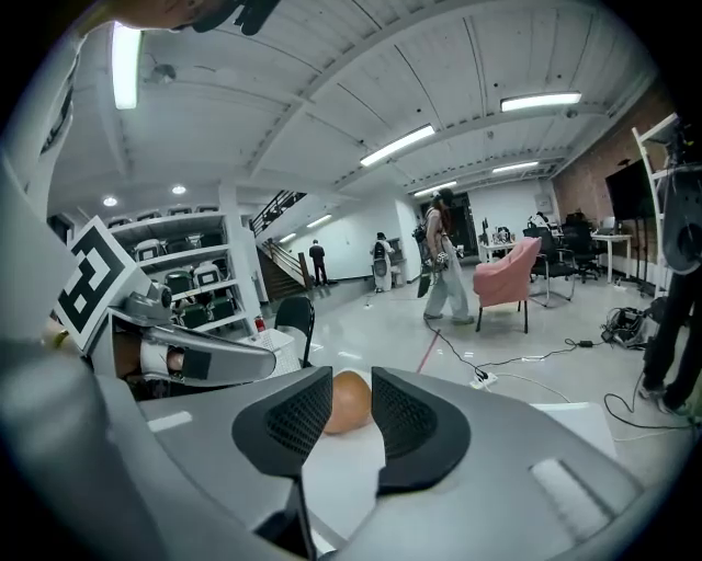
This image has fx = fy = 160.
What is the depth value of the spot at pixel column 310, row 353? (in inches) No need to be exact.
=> Roughly 72 in.
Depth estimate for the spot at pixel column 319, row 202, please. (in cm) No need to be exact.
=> Somewhere near 453 cm.
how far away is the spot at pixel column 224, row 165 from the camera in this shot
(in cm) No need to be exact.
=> It's roughly 186 cm from the lens.
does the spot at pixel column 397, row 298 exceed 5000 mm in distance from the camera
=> no
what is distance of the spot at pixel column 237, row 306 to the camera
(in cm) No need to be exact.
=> Roughly 217 cm from the viewpoint.
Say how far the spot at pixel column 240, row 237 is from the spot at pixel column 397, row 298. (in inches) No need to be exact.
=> Straight line: 116 in.
